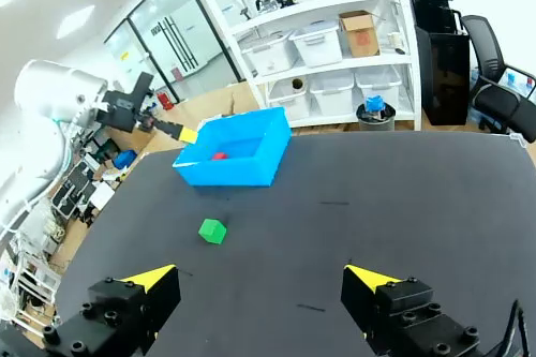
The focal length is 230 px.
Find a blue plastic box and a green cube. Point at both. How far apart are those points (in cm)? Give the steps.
Blue plastic box: at (253, 138), depth ≈ 54.4 cm
Green cube: at (212, 229), depth ≈ 35.6 cm
Gap in the image plane ≈ 19.7 cm
Depth gap = 54.4 - 35.6 = 18.8 cm
Total distance = sqrt(gap in the image plane^2 + depth gap^2) = sqrt(19.7^2 + 18.8^2) = 27.2 cm
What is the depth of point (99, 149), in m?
3.120
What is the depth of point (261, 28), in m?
1.547
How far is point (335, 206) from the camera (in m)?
0.333
